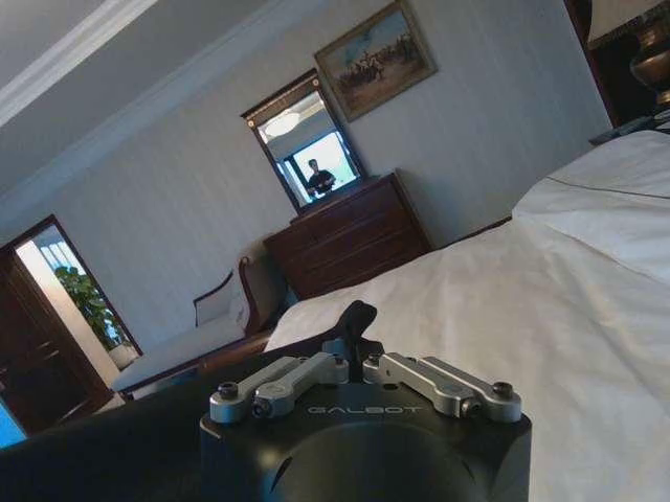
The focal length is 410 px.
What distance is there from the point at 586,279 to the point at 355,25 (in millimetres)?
3011

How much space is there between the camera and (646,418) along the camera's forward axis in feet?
1.595

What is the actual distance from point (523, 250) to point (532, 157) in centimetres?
243.2

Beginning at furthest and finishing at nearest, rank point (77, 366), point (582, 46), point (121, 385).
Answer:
point (77, 366)
point (121, 385)
point (582, 46)

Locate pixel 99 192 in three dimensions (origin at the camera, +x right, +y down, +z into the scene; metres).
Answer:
(-2.257, -0.603, 3.987)

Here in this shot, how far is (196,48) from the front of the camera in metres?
3.331

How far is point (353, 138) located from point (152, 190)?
77.54 inches

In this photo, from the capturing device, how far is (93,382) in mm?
4705

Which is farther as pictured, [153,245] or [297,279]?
[153,245]

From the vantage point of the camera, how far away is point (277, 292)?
11.637 feet

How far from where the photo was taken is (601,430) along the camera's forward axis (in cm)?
50.5

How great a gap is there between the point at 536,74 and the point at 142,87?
10.440ft

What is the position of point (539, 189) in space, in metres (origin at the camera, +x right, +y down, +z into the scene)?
(0.719, -0.223, 1.407)

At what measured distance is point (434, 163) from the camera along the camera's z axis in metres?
3.354

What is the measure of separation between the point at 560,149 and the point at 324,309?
2647 millimetres

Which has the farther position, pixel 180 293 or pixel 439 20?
pixel 180 293

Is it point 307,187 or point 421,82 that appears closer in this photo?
point 421,82

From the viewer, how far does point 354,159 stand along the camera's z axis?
134.31 inches

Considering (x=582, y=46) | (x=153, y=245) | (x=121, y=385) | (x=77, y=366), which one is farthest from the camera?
(x=77, y=366)

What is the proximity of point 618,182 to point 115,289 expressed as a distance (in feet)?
14.510

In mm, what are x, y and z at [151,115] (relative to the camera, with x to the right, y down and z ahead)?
(-1617, -1254, 3674)

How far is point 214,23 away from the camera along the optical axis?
3.136m

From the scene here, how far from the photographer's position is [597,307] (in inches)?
28.49
